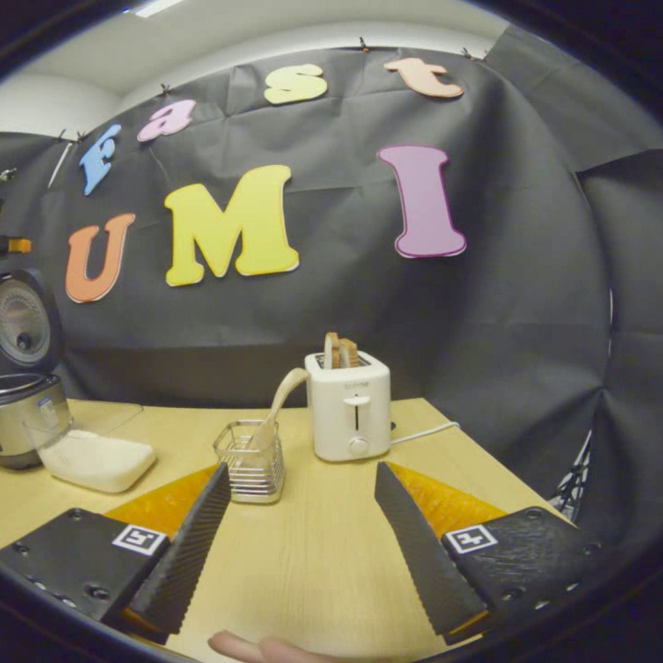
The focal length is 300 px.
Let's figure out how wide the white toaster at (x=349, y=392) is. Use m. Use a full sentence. Measured across, the white toaster at (x=349, y=392) comes to 0.120 meters.
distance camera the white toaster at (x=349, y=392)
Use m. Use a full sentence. From where the picture was taken, the white toaster at (x=349, y=392) is about 0.414 meters away.
